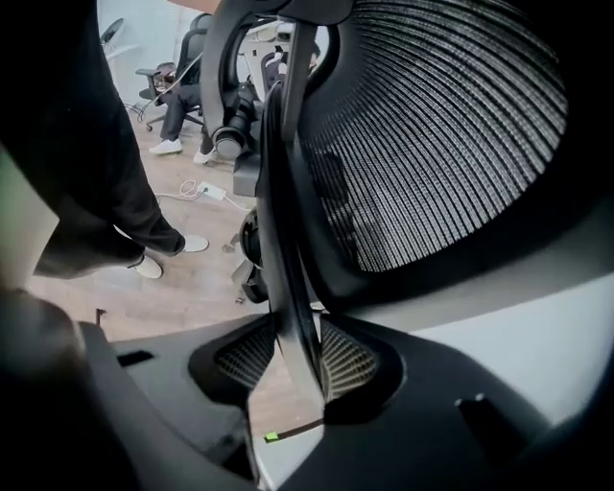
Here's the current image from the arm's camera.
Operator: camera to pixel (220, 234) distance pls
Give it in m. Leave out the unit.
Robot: 0.979
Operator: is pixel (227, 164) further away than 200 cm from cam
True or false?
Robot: False.
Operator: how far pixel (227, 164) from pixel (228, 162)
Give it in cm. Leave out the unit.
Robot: 2.9
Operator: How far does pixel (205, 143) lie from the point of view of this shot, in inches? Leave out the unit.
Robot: 32.1
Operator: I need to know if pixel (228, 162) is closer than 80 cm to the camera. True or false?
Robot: False.
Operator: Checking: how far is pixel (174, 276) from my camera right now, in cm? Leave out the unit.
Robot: 73.2
